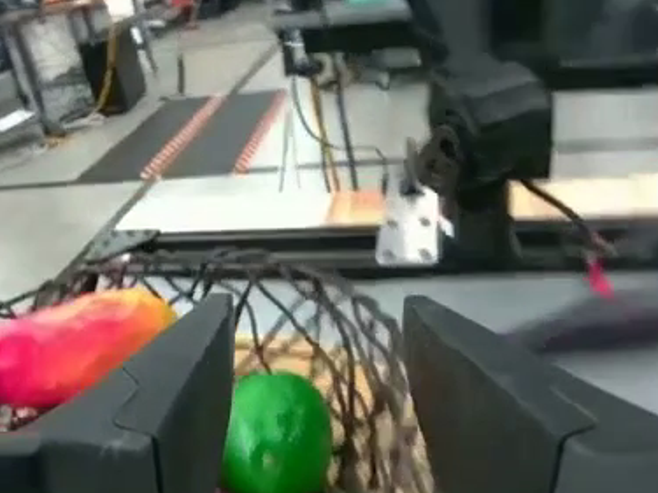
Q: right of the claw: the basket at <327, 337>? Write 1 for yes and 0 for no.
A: 1
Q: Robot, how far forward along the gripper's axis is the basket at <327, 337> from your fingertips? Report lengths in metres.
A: Around 0.203 metres.
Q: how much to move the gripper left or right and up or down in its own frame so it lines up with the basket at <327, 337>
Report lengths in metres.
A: Right: 0.025 metres, down: 0.130 metres.
